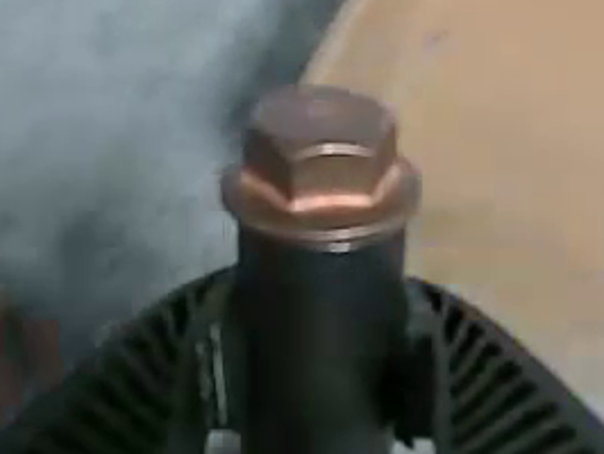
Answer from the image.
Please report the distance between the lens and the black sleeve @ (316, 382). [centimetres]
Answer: Its depth is about 12 centimetres.
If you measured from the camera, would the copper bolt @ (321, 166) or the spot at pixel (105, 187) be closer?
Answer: Should be the copper bolt @ (321, 166).
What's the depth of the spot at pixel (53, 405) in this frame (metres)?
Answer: 0.10 metres from the camera.
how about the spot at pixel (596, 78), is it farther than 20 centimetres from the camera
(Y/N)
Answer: Y
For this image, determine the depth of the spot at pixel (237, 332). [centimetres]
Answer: The spot at pixel (237, 332) sits about 12 centimetres away.
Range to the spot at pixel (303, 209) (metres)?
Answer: About 0.11 metres from the camera.
